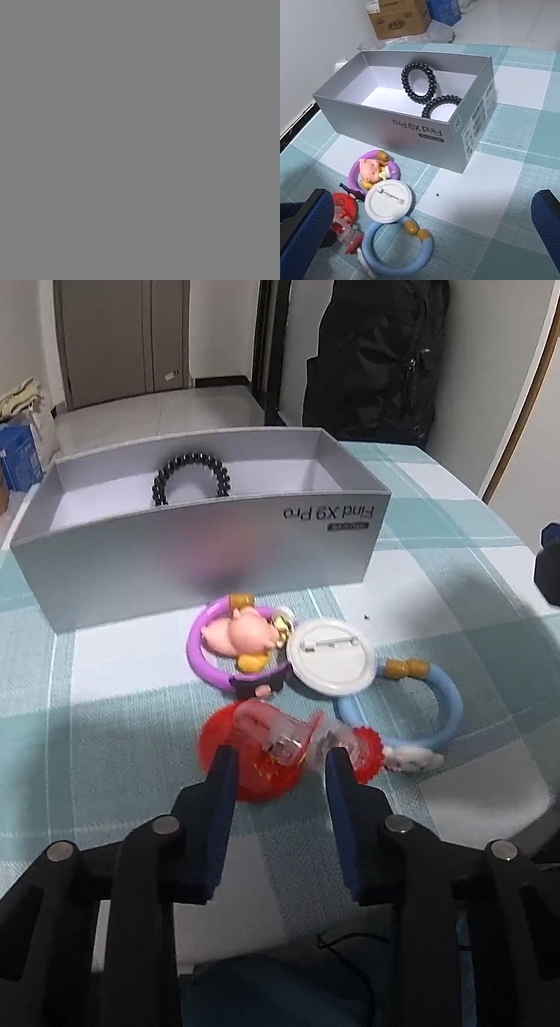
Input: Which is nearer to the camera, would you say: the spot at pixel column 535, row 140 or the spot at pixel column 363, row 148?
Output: The spot at pixel column 535, row 140
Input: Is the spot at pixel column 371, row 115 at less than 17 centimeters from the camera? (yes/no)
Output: No
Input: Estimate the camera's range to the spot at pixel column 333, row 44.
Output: ~108.1 centimeters
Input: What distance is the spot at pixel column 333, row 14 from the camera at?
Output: ~102.0 centimeters
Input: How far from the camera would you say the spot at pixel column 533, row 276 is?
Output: ~14.1 centimeters
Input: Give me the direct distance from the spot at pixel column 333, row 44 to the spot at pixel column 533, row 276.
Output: ~119.2 centimeters
